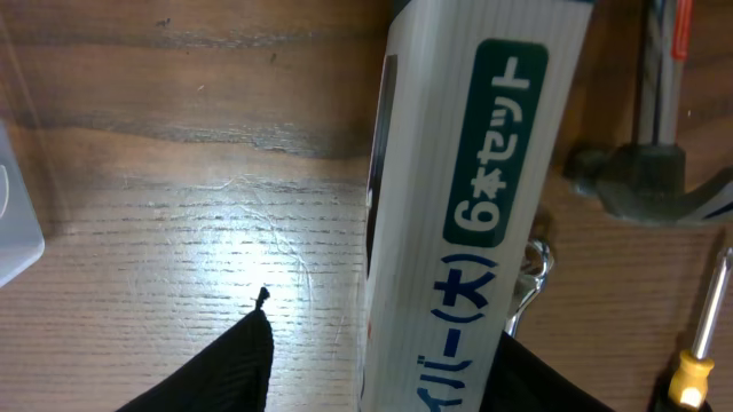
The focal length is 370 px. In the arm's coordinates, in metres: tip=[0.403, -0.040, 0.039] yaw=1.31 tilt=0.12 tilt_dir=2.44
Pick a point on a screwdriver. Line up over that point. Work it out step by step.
Screwdriver: pixel (688, 387)
Spot straight below the gripper: (356, 253)
Gap right in the picture ≈ 0.140 m
Gap up in the picture ≈ -0.058 m
Picture right, in the arm's axes = (cos(yaw), sin(yaw)) = (cos(1.31), sin(1.31)) = (0.258, 0.966)
Picture up, in the arm's axes = (-sin(yaw), cos(yaw)) = (-0.966, 0.258)
Move = gap right × picture right + gap up × picture up = 0.140 × (0.258, 0.966) + (-0.058) × (-0.966, 0.258) = (0.092, 0.120) m
Goal = tip + move = (0.403, -0.040) + (0.092, 0.120) = (0.495, 0.080) m
Distance to move = √(0.092² + 0.120²) = 0.151 m
Lined up before the move (within 0.02 m)? 0.151 ≥ 0.02, so no
